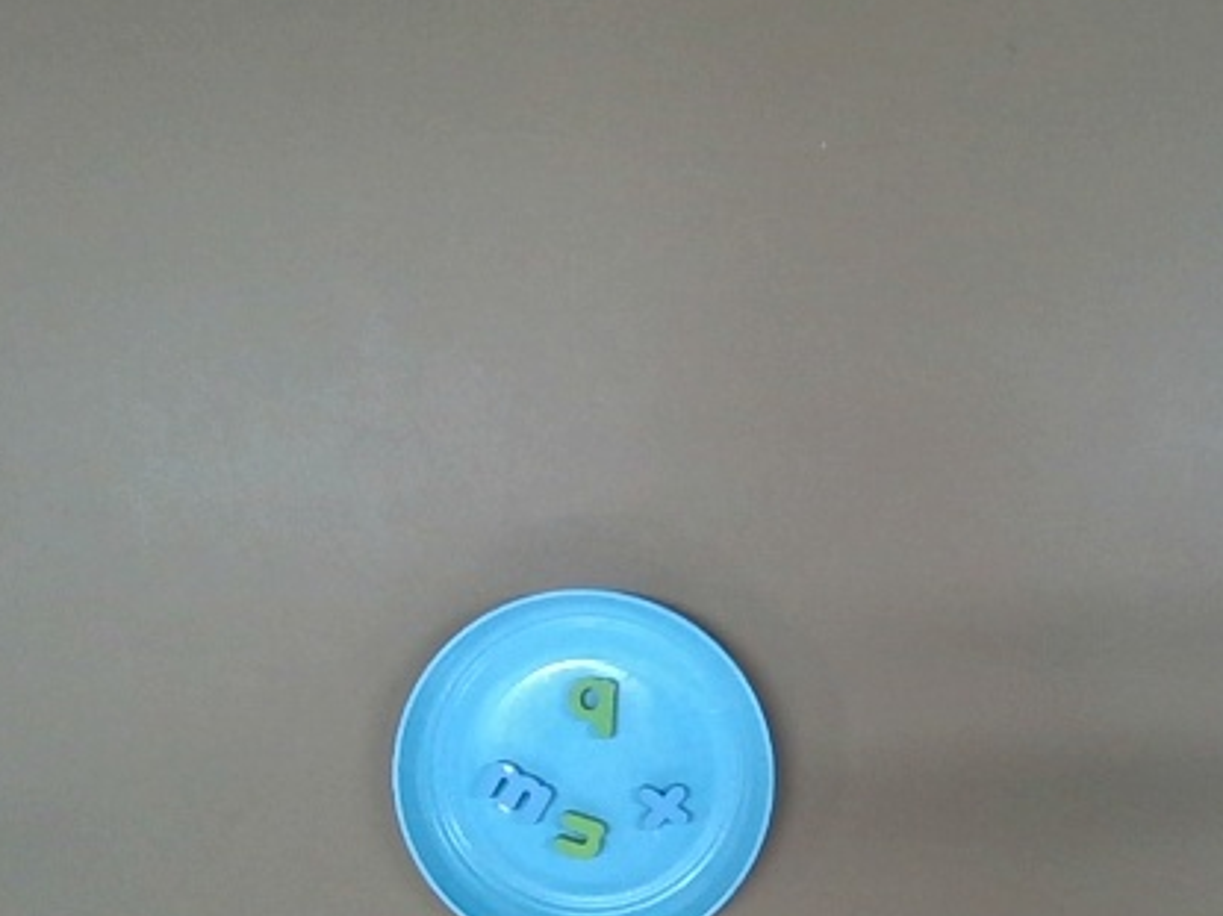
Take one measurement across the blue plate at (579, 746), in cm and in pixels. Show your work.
True size: about 20.0 cm
Opposite edges: (393, 776), (773, 776)
Size in the image = 773 - 393 = 380 px
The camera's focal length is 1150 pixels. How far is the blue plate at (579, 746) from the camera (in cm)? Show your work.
Distance = focal length * true size / size in the image = 1150 * 20.0 / 380 = 60.5 cm
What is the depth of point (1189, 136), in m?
0.601
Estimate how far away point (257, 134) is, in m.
0.588
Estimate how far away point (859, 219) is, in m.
0.600
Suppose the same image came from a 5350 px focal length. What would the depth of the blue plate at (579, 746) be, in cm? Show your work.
Distance = focal length * true size / size in the image = 5350 * 20.0 / 380 = 281.6 cm
